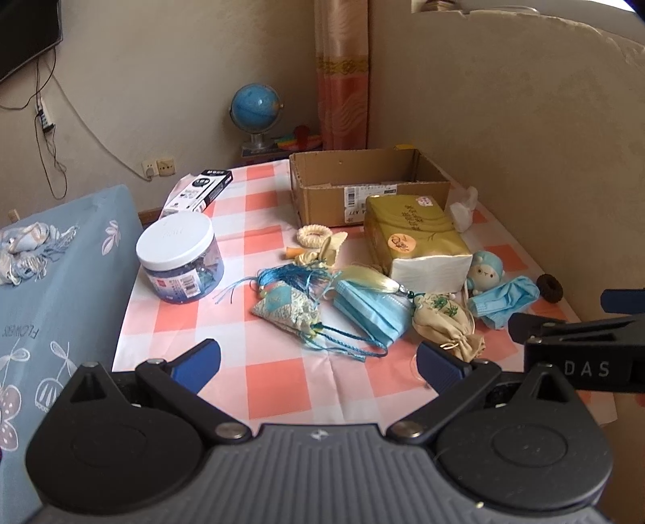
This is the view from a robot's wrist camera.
Q1. Distance to the black-and-white carton at (199, 192) exceeds distance to the cream scrunchie at (312, 236) by how much, in cm? No need to be exact.
A1. Around 8 cm deeper.

Q2. Which one's nearer, the gold tissue pack at (415, 242) or the checked tablecloth at (282, 387)?
A2. The checked tablecloth is nearer.

Q3. Please report how much more distance separates the camera from the small plush at (486, 271) than from the beige drawstring pouch at (445, 324). Measure in cm. No need to be exact.
A3. The small plush at (486, 271) is 5 cm farther back.

Q4. The flat blue mask at (369, 308): more than 10 cm from the lens or not?
A4. yes

Q5. camera distance: the spot at pixel (428, 150) less than the white-lidded jar at (179, 257)?
A5. no

